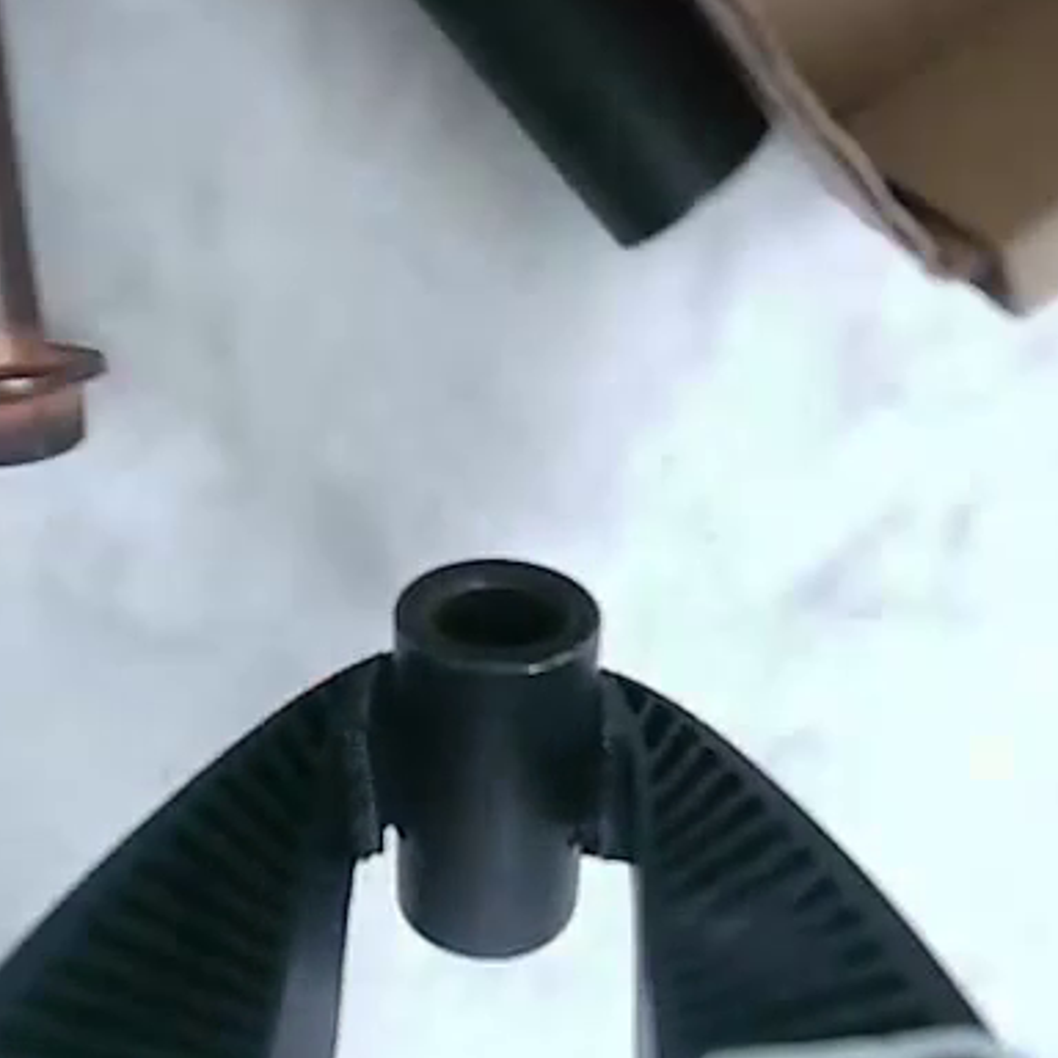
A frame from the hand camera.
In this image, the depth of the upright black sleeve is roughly 11.9 centimeters.
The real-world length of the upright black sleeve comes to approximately 4.2 centimeters.
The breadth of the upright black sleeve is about 2.3 centimeters.
